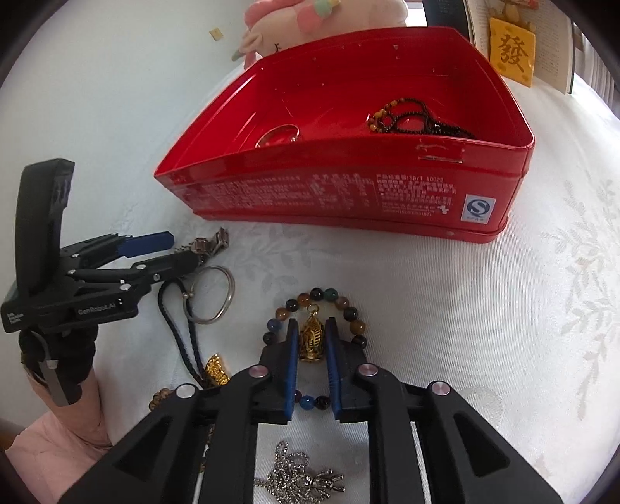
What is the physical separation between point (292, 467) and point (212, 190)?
0.590 ft

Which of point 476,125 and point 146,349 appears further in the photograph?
point 146,349

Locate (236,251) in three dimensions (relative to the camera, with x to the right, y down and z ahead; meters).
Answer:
(-0.055, -0.010, 0.175)

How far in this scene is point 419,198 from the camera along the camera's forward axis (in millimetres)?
97

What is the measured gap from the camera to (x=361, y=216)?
0.420 feet

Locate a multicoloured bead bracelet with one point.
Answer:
(321, 294)

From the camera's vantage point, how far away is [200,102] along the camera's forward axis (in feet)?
1.569

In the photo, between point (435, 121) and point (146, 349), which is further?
point (146, 349)

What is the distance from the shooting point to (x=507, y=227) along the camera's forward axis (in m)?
0.102

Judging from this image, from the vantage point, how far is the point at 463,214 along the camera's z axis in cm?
9.4

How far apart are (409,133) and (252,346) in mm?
190

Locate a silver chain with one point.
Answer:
[298,477]

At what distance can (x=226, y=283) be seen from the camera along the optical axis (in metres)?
0.165

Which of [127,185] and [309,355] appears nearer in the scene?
[309,355]

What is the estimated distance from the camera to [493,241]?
105 millimetres

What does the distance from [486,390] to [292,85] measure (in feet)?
1.226

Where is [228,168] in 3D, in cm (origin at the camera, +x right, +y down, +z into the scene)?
(-4.5, -5.4, 12.2)

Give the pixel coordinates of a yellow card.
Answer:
(511, 50)

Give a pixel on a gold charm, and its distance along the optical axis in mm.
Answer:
(217, 370), 135 mm

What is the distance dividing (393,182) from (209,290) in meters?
0.146

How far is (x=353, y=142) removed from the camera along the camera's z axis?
82 mm
